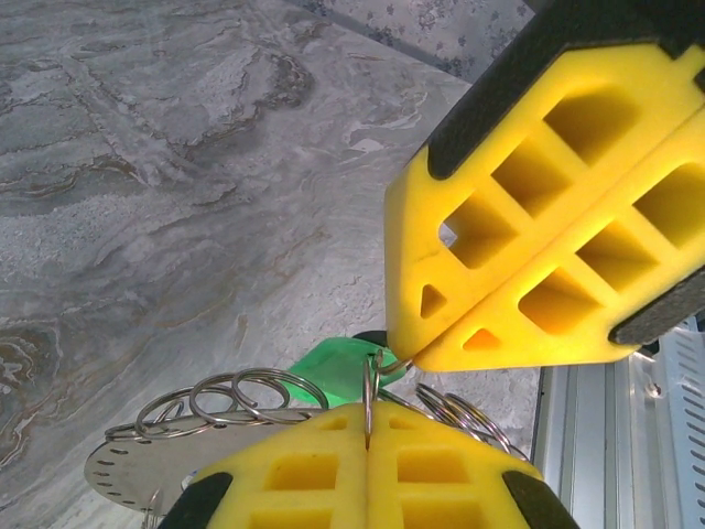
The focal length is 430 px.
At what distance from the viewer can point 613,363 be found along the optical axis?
0.33 meters

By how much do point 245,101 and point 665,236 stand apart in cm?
41.7

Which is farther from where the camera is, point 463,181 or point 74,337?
point 74,337

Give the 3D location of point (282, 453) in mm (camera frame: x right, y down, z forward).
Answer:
(-12, 31, 71)

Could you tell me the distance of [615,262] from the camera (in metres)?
0.07

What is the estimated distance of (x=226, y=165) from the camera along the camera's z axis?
1.182ft

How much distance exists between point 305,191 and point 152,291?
0.488ft

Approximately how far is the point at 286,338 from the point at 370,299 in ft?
0.22

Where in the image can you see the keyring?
(237, 393)

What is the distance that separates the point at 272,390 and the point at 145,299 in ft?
0.32

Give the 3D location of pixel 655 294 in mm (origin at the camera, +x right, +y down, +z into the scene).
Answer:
(48, 5, 69)

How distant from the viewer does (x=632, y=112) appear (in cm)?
6.2

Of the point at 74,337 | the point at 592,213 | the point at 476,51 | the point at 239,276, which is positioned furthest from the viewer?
the point at 476,51

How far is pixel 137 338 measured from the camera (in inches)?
9.89

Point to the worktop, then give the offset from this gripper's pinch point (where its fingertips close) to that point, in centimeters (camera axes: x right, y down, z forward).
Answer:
[165, 165], offset (-15.4, -11.4, 25.0)

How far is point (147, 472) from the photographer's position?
12.6cm

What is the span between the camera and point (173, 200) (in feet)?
1.06

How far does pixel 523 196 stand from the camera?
75 millimetres

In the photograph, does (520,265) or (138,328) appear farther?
(138,328)

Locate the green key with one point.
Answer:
[332, 369]
